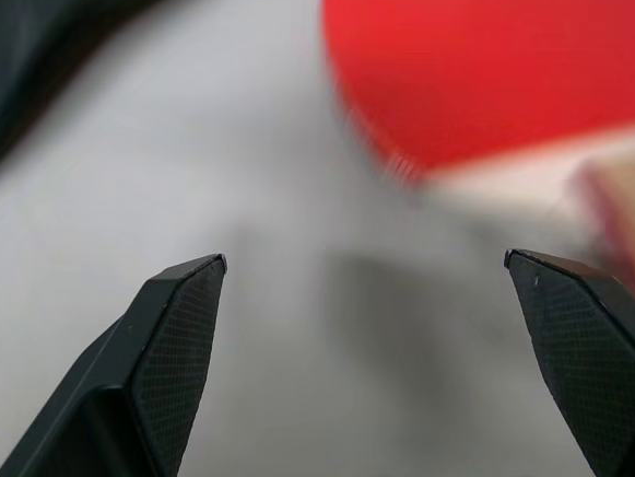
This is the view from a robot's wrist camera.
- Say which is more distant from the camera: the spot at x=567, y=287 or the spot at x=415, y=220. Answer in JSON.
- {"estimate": "spot at x=415, y=220"}
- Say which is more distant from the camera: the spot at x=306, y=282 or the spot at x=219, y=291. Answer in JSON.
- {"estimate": "spot at x=306, y=282"}
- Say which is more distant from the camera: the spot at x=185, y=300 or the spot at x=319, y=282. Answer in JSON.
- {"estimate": "spot at x=319, y=282"}
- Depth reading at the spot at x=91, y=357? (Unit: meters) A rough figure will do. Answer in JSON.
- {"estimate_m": 0.06}
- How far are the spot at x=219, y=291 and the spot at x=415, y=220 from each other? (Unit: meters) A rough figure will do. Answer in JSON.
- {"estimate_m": 0.07}
